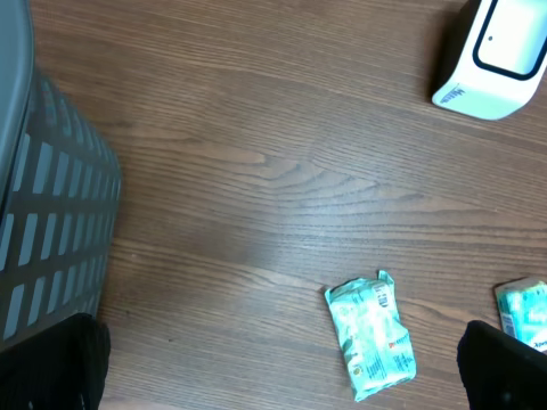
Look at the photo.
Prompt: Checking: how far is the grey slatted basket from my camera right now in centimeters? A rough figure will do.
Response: 17 cm

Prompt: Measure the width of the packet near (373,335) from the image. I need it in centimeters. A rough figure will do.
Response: 7 cm

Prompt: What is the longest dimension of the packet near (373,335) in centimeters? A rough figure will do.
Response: 11 cm

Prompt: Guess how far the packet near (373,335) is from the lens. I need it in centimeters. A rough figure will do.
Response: 39 cm

